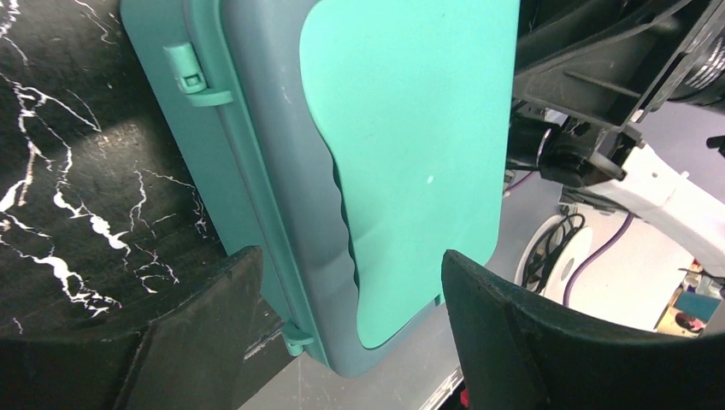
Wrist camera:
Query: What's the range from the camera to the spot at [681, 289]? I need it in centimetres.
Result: 257 centimetres
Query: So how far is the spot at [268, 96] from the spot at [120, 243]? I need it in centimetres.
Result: 20 centimetres
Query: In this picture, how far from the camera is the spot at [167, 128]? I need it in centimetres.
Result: 24 centimetres
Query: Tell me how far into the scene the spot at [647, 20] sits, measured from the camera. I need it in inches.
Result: 8 inches
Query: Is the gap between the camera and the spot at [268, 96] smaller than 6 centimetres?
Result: no
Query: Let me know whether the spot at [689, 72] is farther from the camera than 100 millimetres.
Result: yes
